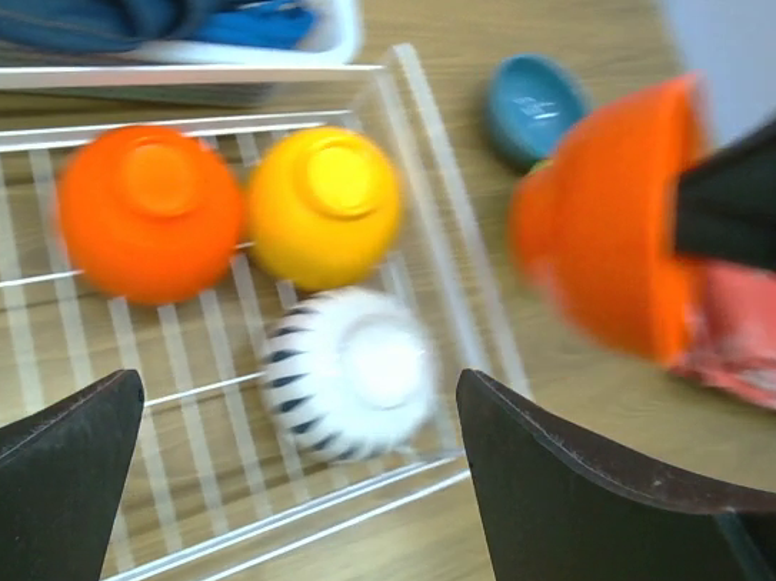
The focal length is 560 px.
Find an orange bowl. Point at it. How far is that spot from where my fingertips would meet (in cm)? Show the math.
Where the fingertips would meet: at (298, 385), depth ≈ 14.9 cm
Orange bowl: at (149, 204), depth ≈ 29.1 cm
Forward = object depth - fingertip depth = 29.1 - 14.9 = 14.2 cm
Right of the fingertips ≈ -8.4 cm
Down from the fingertips ≈ -7.6 cm
Total distance = sqrt(forward^2 + right^2 + down^2) = sqrt(14.2^2 + (-8.4)^2 + (-7.6)^2) = 18.2 cm
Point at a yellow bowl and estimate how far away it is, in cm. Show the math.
Pixel: (323, 190)
Edge pixels: (249, 209), (400, 209)
Size in the image = 400 - 249 = 151 px
True size ≈ 9.5 cm
Distance from the camera = focal length * true size / size in the image = 560 * 9.5 / 151 = 35.2 cm
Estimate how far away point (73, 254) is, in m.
0.314
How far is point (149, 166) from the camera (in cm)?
29.7
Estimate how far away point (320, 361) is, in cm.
31.4
